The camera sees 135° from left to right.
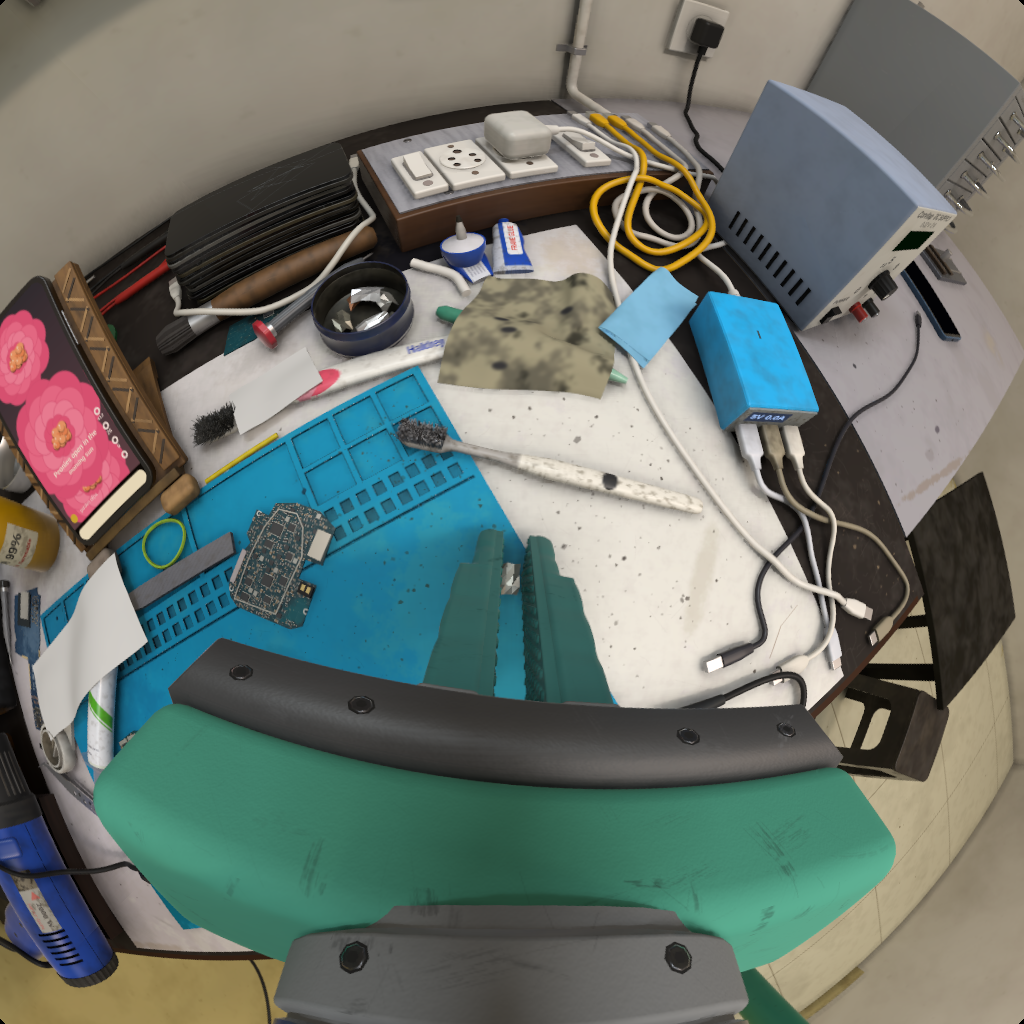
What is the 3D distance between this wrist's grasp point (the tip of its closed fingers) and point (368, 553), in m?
0.072

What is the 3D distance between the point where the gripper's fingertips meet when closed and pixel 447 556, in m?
0.032

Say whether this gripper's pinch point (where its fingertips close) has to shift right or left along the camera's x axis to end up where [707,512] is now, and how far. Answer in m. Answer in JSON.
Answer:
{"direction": "right", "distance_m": 0.111}

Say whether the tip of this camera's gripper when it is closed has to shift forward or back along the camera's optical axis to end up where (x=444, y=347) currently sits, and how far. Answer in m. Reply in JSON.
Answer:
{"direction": "forward", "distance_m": 0.030}

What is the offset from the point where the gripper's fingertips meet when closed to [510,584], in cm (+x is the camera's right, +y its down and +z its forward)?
(-0.1, 1.4, 0.2)

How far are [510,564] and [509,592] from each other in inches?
0.54

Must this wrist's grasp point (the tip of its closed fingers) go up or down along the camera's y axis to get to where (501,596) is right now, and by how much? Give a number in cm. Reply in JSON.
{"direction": "down", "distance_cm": 2.0}

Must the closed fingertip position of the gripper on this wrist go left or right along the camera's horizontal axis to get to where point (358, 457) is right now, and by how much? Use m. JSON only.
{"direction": "left", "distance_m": 0.083}

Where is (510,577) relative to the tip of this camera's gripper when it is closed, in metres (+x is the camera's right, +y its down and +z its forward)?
(-0.001, 0.011, 0.003)

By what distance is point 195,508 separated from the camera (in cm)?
20.8

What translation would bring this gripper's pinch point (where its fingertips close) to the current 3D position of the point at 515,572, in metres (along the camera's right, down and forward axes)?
(0.001, 0.008, 0.003)

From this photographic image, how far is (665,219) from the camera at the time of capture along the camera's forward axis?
0.968 feet

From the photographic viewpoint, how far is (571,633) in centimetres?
12.0

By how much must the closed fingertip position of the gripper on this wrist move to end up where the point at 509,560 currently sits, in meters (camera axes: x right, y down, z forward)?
(-0.002, 0.003, 0.005)

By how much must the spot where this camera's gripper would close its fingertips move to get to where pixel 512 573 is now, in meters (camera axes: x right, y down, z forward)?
(0.000, 0.009, 0.003)

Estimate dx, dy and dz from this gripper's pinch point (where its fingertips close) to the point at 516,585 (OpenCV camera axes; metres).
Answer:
(0.002, 0.015, 0.002)

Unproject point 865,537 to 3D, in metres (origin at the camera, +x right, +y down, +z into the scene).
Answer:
(0.249, 0.018, 0.235)

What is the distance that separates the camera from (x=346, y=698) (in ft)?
0.217
